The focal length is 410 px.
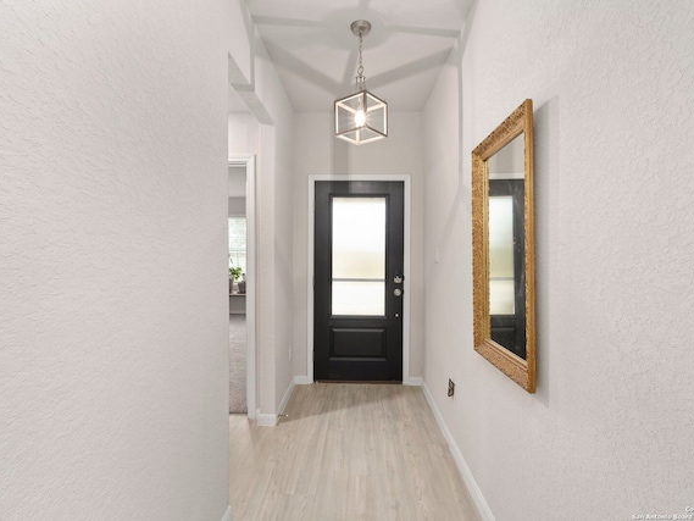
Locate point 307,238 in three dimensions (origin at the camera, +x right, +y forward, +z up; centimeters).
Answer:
(-37, 387, 21)

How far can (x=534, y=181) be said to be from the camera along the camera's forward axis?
1.46 metres

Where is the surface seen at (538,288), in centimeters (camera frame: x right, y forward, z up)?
(67, 144, -10)

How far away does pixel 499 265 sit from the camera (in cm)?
175

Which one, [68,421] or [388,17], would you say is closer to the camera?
[68,421]

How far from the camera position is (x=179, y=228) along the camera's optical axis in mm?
1387

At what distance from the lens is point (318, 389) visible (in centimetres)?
376

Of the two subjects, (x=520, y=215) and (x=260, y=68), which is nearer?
(x=520, y=215)

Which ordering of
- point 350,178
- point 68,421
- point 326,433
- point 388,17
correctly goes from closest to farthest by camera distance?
1. point 68,421
2. point 388,17
3. point 326,433
4. point 350,178

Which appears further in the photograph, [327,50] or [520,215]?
[327,50]

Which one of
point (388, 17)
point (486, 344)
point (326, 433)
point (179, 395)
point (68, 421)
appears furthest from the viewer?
point (326, 433)

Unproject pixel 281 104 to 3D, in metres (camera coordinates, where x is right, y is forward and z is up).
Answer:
(-0.52, 3.22, 1.22)

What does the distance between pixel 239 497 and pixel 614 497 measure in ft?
5.81

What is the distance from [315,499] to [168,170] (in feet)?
5.78

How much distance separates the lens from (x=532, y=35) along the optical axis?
1479 millimetres

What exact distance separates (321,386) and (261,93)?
8.49 feet

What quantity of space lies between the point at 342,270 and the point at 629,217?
3.07 meters

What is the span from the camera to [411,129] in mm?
3892

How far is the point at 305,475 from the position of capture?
2.33m

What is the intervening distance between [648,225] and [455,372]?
1.87 meters

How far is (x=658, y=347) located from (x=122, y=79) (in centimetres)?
138

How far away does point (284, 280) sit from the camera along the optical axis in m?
3.48

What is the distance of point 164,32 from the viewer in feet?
4.07
